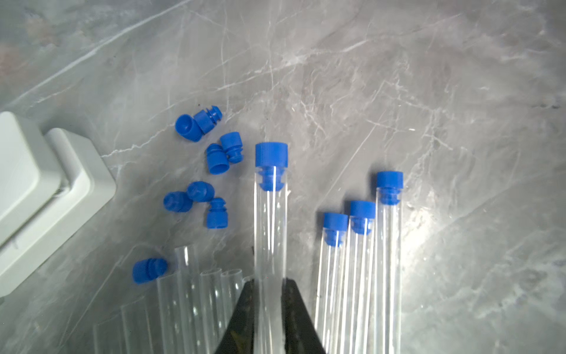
Q1. I want to know how far the grey marble worktop at (429, 91) is from the camera.
A1. 14.4 cm.

Q2. Which of these is closer to the viewer: the spot at pixel (41, 48) or the white box at (46, 183)?
A2. The white box at (46, 183).

Q3. how far the white box at (46, 183) from the spot at pixel (424, 219)
A3. 25.2 cm.

